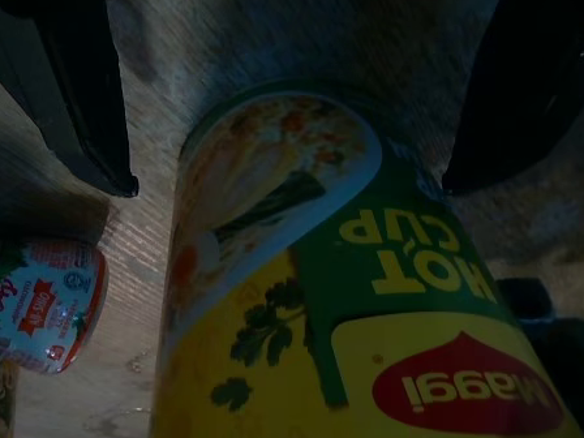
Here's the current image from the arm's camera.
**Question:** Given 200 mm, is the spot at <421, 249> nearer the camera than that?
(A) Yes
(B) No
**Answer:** A

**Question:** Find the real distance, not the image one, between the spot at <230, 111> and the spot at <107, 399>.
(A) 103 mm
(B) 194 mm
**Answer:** B

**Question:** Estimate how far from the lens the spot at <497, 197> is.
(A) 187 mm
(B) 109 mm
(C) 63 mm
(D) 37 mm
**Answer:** A

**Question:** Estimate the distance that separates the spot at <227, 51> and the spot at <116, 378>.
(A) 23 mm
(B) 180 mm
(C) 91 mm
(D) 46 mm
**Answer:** B

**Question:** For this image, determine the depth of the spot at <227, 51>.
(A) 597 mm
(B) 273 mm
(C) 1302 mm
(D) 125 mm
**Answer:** D

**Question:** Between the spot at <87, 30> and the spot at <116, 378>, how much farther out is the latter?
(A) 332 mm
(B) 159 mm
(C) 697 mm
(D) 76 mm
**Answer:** B

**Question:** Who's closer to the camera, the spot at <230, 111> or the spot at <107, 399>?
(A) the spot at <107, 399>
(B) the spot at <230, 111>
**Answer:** B

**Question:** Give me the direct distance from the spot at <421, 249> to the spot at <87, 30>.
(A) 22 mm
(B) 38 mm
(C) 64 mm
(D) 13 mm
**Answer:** C

